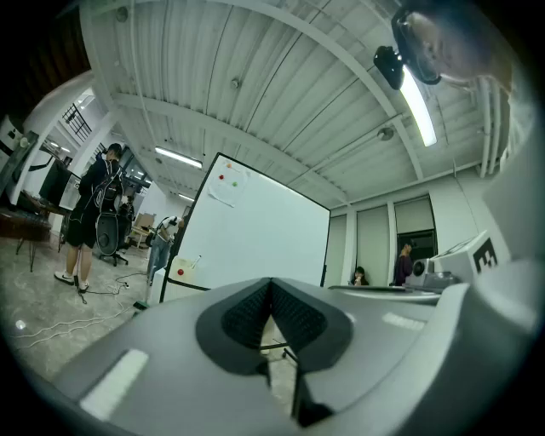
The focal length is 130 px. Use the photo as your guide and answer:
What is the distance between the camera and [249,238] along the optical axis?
0.815 metres

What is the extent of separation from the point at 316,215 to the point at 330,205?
238.5 centimetres

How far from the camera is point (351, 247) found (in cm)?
246.9

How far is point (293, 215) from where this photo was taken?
1.021 metres

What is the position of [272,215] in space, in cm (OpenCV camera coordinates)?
(0.3, -2.0, 92.8)

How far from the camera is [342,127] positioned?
1.372 metres

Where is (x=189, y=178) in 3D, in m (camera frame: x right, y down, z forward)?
(-2.600, -1.238, 3.530)

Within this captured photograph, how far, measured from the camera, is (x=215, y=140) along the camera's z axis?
2.081 meters

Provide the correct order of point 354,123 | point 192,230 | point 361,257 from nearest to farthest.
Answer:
point 192,230 → point 354,123 → point 361,257

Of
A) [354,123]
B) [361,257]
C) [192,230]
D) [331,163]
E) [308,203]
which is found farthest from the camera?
[361,257]

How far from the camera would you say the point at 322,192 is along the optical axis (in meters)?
2.924

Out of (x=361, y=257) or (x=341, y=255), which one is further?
(x=341, y=255)

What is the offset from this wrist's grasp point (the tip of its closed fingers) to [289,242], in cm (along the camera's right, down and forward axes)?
(11.8, 13.3, 85.0)

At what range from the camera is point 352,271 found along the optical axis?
2301 millimetres

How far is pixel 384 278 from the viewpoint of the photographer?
1801mm

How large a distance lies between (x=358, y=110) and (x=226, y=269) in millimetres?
2073

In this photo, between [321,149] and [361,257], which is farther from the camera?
[361,257]

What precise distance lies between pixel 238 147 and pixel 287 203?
1.827m

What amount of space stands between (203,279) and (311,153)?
2.202m

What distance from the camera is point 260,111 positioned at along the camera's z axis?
1449 millimetres

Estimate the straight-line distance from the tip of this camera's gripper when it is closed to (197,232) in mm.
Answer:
708

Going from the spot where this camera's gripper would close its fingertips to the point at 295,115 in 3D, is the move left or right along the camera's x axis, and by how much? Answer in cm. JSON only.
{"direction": "right", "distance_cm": 28.5}

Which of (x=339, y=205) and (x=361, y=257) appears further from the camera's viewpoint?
(x=339, y=205)

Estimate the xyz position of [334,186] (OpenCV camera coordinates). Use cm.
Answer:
(134.6, -69.4, 260.4)

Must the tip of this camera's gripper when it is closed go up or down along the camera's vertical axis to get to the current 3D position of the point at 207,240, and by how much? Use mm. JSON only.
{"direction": "down", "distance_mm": 78}

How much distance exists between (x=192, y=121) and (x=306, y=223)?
2.173 m

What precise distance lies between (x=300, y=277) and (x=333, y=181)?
2230 mm
